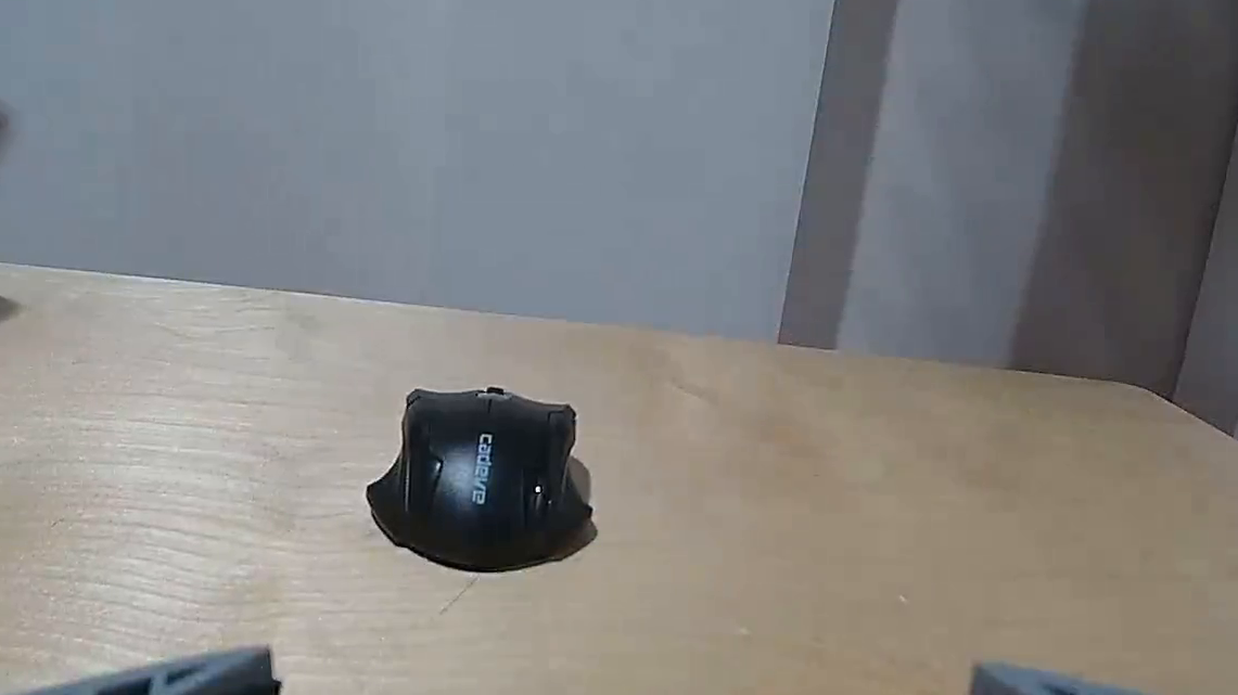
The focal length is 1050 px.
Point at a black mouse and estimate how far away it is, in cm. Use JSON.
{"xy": [476, 489], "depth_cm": 32.8}
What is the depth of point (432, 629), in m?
0.284
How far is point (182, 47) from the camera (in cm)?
150.6
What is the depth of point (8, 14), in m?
1.465
